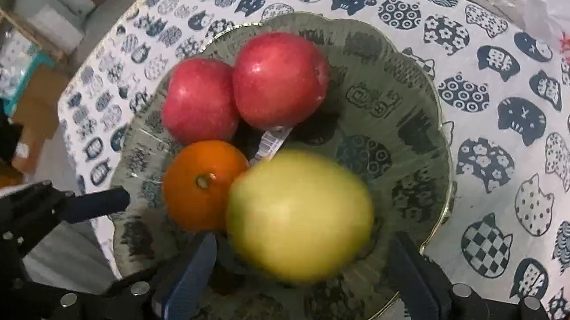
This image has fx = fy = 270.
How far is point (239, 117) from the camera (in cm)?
19.5
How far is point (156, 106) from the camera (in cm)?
22.6
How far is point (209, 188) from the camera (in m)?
0.154
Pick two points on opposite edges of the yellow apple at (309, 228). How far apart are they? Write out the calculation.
Real size ≈ 7.1 cm
Endpoints: (257, 162), (341, 269)
Size in pixels = √((341 − 257)² + (269 − 162)²) = 136 px
